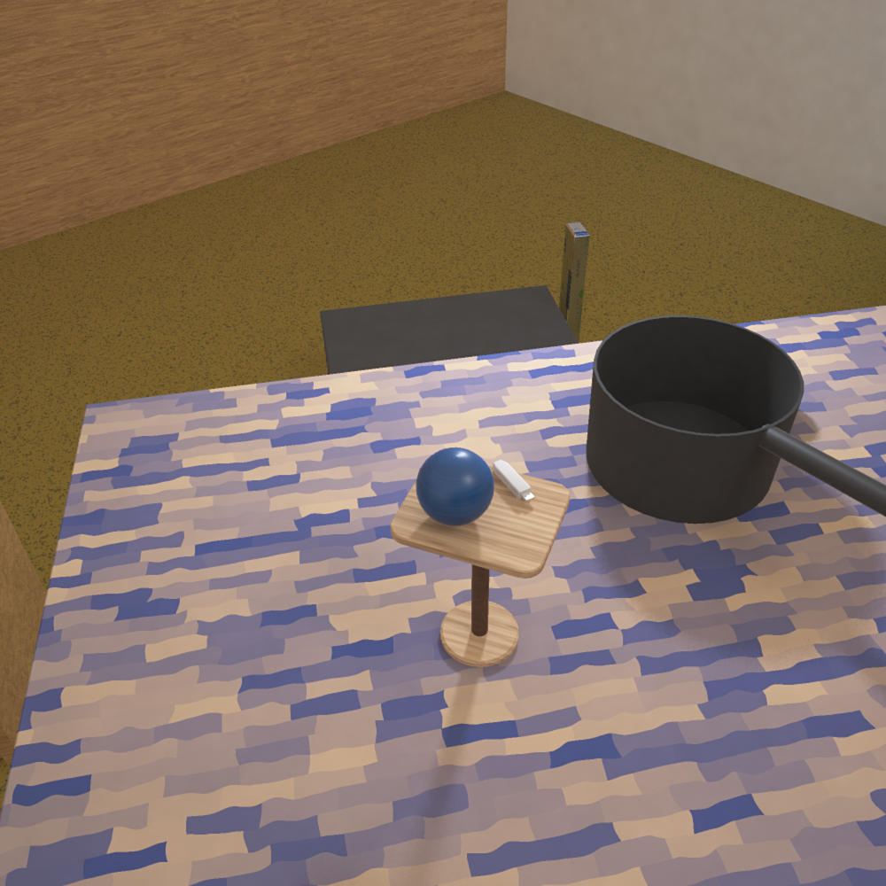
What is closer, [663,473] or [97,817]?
[97,817]

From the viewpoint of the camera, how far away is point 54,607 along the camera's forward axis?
77.1 cm

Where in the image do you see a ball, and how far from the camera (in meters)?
[454, 486], 0.588 meters

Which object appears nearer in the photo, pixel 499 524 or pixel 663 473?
pixel 499 524

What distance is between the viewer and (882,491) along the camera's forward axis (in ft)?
2.203

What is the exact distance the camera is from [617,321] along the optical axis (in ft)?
9.293

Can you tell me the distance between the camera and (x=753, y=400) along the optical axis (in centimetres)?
91.5

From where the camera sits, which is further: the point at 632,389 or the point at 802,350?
the point at 802,350

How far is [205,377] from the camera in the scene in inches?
103.57

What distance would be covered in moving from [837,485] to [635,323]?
0.283m

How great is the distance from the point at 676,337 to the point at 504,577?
337 mm

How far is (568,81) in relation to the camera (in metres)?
4.212

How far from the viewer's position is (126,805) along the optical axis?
629 mm

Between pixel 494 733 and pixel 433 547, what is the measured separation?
17.0 centimetres

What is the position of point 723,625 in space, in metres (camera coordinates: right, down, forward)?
(0.244, 0.159, 0.743)

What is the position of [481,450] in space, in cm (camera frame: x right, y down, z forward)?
(4.2, 0.8, 92.4)

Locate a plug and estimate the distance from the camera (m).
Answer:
(512, 480), 0.649 m

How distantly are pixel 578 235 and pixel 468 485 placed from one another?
167.9cm

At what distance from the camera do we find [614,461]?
83.8 cm
